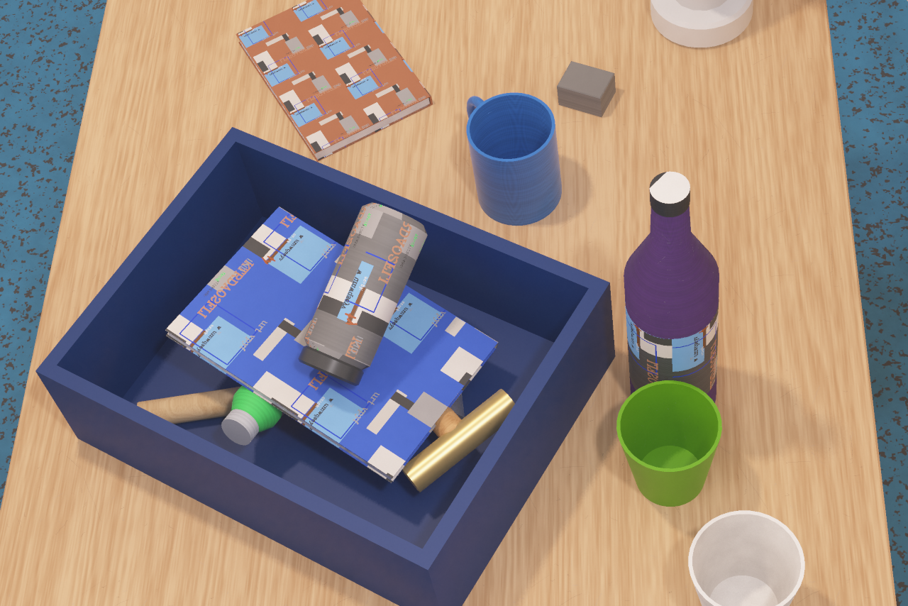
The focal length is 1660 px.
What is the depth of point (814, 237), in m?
1.56
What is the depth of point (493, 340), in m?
1.47
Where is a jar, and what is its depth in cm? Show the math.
Location: (362, 292)
Opposite edges: (327, 373), (398, 211)
Size in pixels = √((398 − 327)² + (373 − 211)²) = 177 px
Actual size ≈ 14.8 cm
Distance = focal length × actual size / size in pixels = 1660 × 14.8 / 177 = 138.8 cm
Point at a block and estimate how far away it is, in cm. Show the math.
Location: (586, 89)
Opposite edges: (560, 81), (612, 96)
Size in pixels = √((612 − 560)² + (96 − 81)²) = 54 px
Actual size ≈ 5.5 cm
Distance = focal length × actual size / size in pixels = 1660 × 5.5 / 54 = 169.1 cm
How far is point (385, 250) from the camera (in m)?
1.39
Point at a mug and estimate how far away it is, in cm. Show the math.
Location: (512, 138)
Opposite edges: (507, 93), (521, 225)
Size in pixels = √((521 − 507)² + (225 − 93)²) = 133 px
Actual size ≈ 12.7 cm
Distance = focal length × actual size / size in pixels = 1660 × 12.7 / 133 = 158.5 cm
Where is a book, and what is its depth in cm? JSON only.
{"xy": [274, 323], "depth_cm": 146.2}
